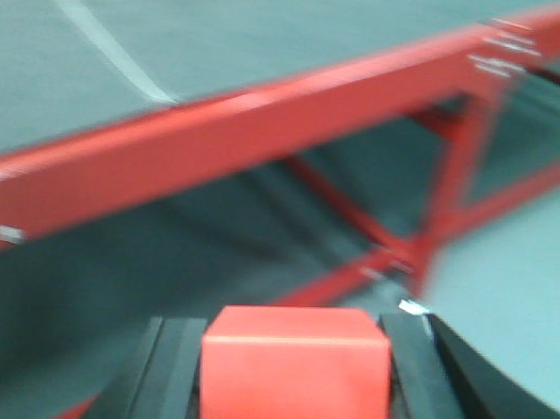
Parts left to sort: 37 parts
[request] From the camera's point of view, how much farther is the point at (188, 279) than the point at (478, 409)? A rough figure will do.
[reply] 105 cm
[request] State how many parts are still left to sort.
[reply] 37 parts
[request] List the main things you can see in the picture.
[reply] There is a red metal frame with bolts, a grey-green surface with a pale line on it, and a gripper with a red block-shaped part and dark sides.
[request] Range to the point at (81, 65)? A rough figure will do.
[reply] 75 cm
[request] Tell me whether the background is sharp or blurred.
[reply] Blurred
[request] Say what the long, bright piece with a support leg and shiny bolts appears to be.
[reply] It appears to be a red metal beam that is part of a frame.
[request] Which one's further back, the spot at (294, 406) or the red rail at (212, 141)?
[reply] the red rail
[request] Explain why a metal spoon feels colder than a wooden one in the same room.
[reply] Metal conducts heat away from your hand faster than wood does.
